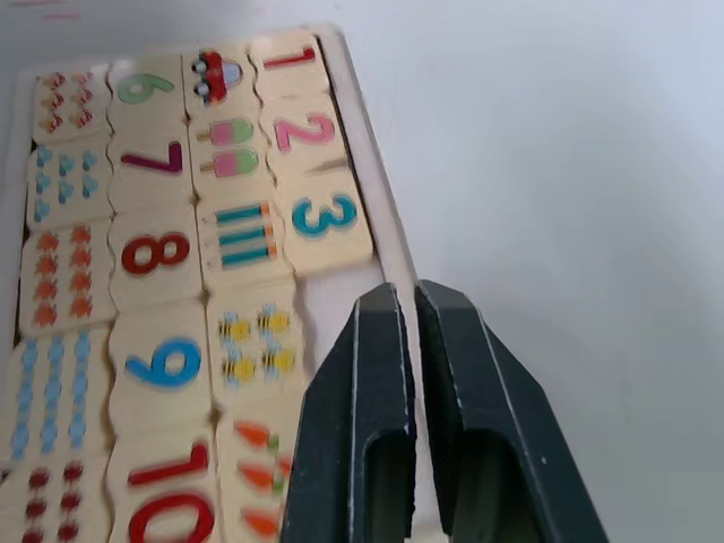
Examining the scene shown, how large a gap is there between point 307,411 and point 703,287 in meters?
0.144

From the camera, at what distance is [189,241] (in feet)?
0.472

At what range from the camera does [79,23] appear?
7.59 inches

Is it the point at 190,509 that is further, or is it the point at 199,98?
the point at 199,98

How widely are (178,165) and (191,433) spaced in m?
0.090

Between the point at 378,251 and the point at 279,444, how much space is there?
6.4 centimetres

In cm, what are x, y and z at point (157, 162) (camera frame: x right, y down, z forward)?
(-7.3, -3.7, 15.7)

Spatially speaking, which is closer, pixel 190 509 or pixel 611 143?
pixel 190 509

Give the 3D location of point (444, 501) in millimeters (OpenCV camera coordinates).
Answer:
(12, 37, 70)

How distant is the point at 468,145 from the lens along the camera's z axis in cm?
16.7

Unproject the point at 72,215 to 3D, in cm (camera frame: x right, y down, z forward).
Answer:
(-9.8, -1.8, 14.8)

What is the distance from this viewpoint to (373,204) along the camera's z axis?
153mm

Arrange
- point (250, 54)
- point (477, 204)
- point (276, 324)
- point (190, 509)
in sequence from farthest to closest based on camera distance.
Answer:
point (250, 54) > point (477, 204) > point (276, 324) > point (190, 509)

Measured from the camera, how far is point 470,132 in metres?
0.169

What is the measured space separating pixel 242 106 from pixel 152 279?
0.244ft

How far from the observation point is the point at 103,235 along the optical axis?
0.145 m

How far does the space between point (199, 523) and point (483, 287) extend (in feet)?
0.340

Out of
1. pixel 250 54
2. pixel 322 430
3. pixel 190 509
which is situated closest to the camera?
pixel 322 430

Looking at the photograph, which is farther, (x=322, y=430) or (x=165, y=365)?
(x=165, y=365)

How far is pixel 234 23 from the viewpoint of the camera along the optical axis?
19.3 cm

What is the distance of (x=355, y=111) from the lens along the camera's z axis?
0.170m

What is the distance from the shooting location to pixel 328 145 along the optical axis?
0.161 m

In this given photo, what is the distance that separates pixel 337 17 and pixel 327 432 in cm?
18.8
